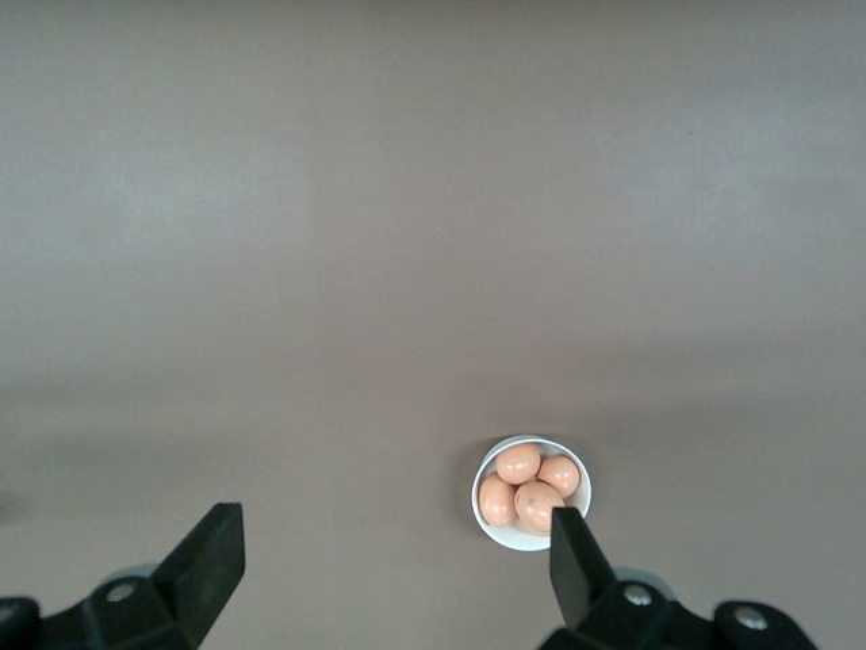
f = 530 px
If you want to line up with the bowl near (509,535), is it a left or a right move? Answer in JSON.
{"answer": "right"}
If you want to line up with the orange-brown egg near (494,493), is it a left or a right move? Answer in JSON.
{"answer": "right"}
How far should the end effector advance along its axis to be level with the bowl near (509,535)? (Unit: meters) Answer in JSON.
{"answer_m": 0.339}
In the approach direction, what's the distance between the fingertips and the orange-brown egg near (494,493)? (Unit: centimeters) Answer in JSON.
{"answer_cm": 33.8}
